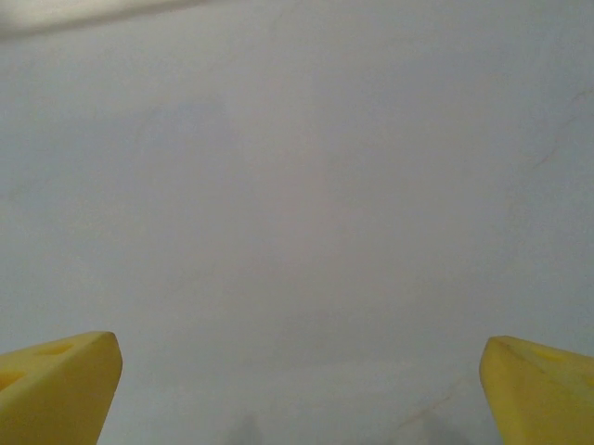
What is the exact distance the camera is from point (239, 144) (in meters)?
0.234

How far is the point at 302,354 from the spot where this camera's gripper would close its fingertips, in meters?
0.064

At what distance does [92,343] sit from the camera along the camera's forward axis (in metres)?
0.083

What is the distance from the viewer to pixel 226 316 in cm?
16.8

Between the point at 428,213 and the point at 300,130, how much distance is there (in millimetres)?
98

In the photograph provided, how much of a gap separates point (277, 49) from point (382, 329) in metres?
0.236

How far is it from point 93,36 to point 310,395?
1.275 feet

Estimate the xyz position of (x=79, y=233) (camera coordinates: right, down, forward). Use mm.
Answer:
(-126, 6, 211)

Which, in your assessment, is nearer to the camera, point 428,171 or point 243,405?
point 243,405

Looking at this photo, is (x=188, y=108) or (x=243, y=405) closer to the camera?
(x=243, y=405)

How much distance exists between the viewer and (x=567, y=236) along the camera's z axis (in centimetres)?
16.6

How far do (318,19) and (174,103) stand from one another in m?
0.144

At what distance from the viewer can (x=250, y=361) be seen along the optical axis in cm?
15.5

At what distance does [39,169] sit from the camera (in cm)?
25.1

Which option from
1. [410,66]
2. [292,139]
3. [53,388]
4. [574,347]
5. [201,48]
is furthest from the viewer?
[201,48]

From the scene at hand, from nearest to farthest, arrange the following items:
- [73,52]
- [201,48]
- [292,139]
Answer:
[292,139]
[201,48]
[73,52]

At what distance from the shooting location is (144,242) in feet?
0.656

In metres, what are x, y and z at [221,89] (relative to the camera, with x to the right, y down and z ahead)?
(-0.055, -0.100, 0.273)

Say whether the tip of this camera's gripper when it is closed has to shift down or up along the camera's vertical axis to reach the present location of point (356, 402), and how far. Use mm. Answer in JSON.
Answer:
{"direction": "down", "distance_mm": 36}

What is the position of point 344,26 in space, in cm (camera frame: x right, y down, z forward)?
(4.1, -16.1, 29.8)

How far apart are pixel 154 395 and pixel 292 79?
0.219 m

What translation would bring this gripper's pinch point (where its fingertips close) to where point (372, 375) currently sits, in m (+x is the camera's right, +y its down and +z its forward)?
(0.030, 0.028, 0.051)

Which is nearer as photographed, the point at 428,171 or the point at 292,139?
the point at 428,171

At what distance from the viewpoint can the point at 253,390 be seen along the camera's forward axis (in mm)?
148

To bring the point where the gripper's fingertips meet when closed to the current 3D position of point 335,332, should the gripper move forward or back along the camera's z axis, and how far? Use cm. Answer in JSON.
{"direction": "forward", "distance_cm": 6.3}

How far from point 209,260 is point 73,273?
0.076 metres

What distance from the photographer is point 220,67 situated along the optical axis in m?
0.291
